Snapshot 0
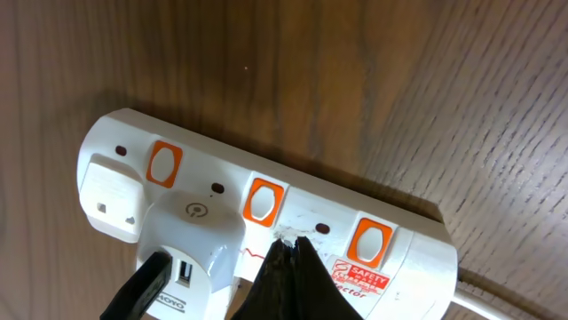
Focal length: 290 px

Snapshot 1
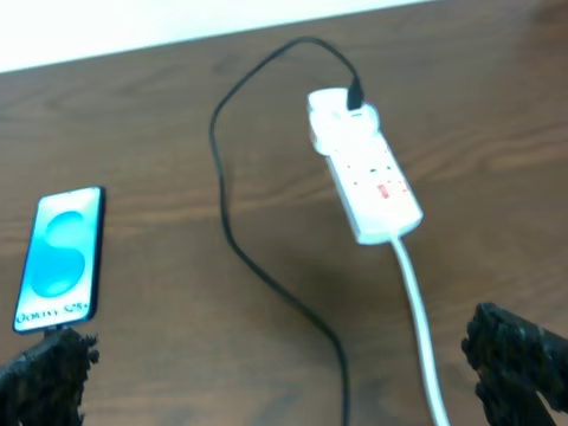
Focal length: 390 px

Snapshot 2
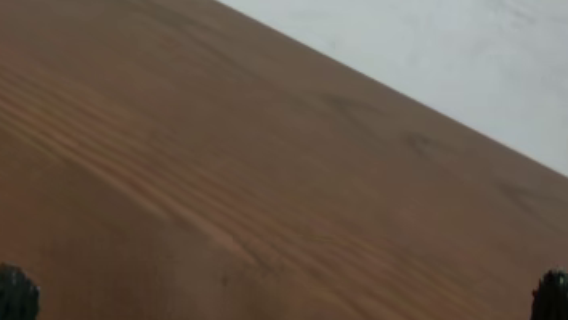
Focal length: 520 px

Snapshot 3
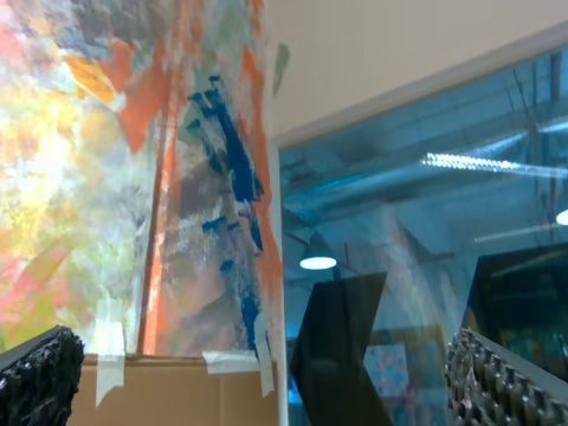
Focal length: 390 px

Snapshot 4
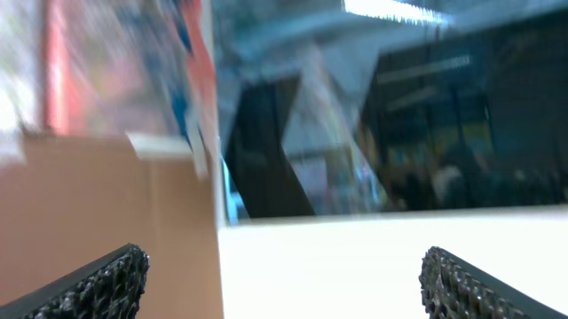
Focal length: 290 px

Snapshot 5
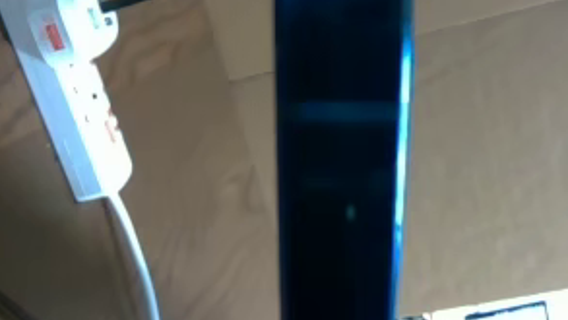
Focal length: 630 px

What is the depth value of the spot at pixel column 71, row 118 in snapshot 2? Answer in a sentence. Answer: The spot at pixel column 71, row 118 in snapshot 2 sits about 36.5 centimetres away.
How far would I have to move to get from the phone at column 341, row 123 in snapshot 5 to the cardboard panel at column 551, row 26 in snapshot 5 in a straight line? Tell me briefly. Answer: Straight line: 82.4 centimetres.
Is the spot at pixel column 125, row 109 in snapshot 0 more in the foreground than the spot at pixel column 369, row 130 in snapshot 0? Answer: Nope
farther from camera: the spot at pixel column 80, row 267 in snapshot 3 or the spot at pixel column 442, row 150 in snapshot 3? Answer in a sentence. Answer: The spot at pixel column 442, row 150 in snapshot 3 is further away.
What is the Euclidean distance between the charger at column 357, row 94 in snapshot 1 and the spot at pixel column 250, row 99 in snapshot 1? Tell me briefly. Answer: Estimated: 17.0 centimetres.
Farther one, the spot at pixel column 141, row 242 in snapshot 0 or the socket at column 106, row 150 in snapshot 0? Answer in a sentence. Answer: The socket at column 106, row 150 in snapshot 0 is more distant.
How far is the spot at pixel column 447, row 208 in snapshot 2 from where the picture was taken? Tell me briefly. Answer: Somewhere near 46.1 centimetres.
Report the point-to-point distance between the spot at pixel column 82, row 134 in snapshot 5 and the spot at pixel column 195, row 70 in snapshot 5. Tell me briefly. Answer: Straight line: 33.6 centimetres.
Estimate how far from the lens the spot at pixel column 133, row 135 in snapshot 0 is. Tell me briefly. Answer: Looks like 14.2 centimetres.
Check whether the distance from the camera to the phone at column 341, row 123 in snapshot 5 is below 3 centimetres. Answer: Nope
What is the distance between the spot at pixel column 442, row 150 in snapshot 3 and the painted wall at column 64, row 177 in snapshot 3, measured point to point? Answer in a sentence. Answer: The distance is about 82.9 centimetres.
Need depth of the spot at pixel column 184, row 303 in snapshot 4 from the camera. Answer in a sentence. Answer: The spot at pixel column 184, row 303 in snapshot 4 sits about 68.9 centimetres away.
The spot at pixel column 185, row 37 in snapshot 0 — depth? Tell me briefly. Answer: Looks like 13.6 centimetres.
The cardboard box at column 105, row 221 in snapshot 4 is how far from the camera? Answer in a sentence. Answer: The camera is 54.0 centimetres from the cardboard box at column 105, row 221 in snapshot 4.
